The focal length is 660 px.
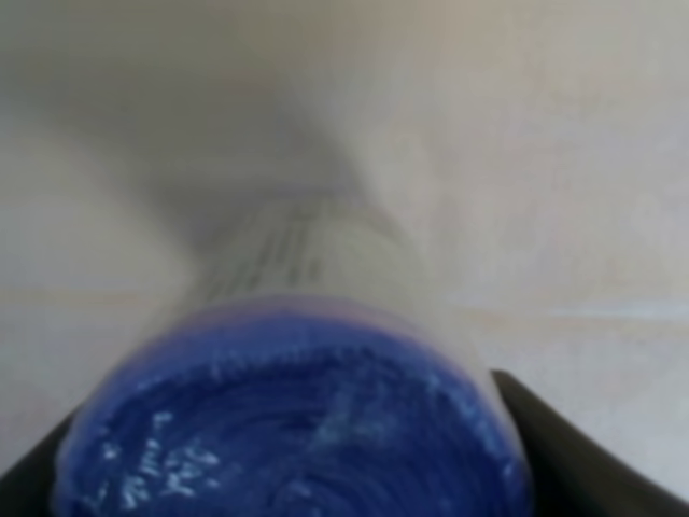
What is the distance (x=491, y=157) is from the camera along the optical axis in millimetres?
227

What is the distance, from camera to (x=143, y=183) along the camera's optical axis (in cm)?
23.6

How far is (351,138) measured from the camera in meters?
0.23

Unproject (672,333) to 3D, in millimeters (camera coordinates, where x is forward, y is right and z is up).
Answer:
(245, 118, -22)

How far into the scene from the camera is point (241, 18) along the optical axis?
21.7 centimetres

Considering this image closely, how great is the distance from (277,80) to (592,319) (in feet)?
0.47

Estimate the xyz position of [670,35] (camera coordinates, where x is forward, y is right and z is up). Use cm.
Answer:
(21.2, 10.2, 7.6)

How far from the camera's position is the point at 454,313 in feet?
0.81

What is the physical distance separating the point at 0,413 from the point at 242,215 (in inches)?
5.24

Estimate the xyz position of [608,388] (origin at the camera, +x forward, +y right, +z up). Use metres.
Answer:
(0.253, 0.098, -0.044)

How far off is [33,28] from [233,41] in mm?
66

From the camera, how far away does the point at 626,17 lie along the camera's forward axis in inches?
8.31

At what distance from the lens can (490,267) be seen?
0.24 m

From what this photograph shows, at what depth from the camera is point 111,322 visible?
0.26 m

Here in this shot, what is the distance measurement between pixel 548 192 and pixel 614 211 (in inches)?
0.94

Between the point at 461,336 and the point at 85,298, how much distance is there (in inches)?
5.57

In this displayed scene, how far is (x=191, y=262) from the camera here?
24.5 cm

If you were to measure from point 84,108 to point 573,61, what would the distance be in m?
0.16
